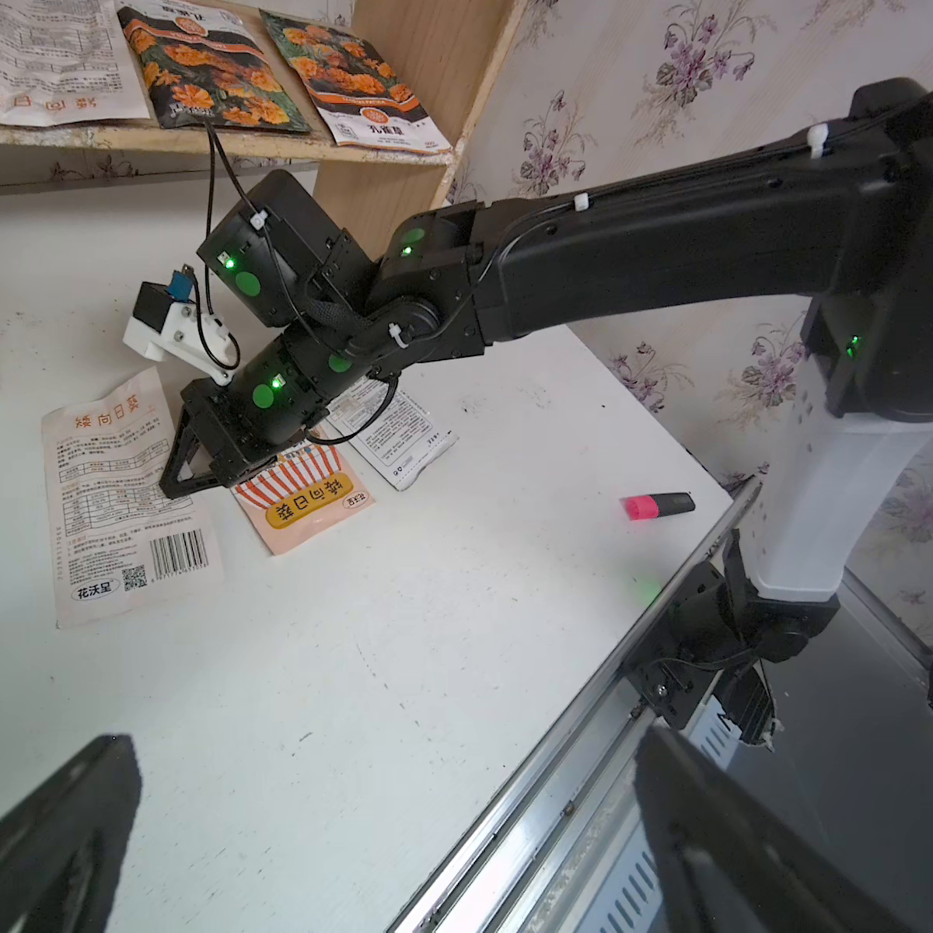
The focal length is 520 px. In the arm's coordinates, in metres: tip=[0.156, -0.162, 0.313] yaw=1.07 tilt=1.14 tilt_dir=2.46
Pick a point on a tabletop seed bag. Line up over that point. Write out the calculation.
Tabletop seed bag: pixel (120, 500)
Where the gripper would land: (216, 840)
Error right in the picture ≈ -0.113 m
Error up in the picture ≈ 0.208 m
Picture right, in the arm's axes = (cos(yaw), sin(yaw)) = (cos(1.07), sin(1.07)) = (0.480, 0.877)
Picture up, in the arm's axes = (-sin(yaw), cos(yaw)) = (-0.877, 0.480)
Move = error right · picture right + error up · picture up = -0.113 · (0.480, 0.877) + 0.208 · (-0.877, 0.480) = (-0.237, 0.001) m
New position = tip + move = (0.156, -0.162) + (-0.237, 0.001) = (-0.081, -0.161) m
Length of the move = √((-0.237)² + 0.001²) = 0.237 m
Lined up before the move (within 0.02 m)? 0.237 ≥ 0.02, so no
